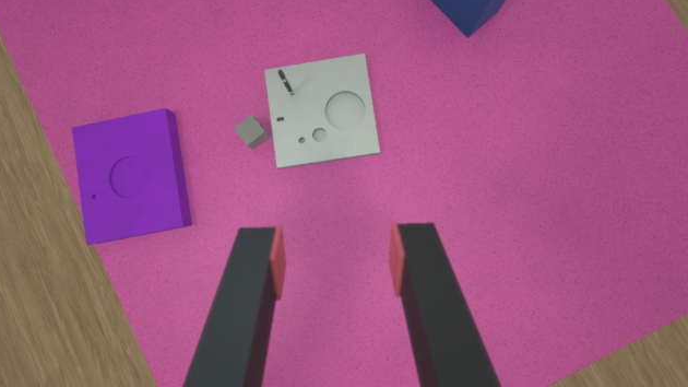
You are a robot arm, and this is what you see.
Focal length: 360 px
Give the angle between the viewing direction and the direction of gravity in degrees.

5

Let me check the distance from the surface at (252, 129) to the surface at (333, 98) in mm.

112

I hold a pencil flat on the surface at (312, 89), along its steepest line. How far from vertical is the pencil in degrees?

90

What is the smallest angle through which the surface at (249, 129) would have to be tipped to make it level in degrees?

0

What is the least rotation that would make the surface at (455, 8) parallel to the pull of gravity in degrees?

0

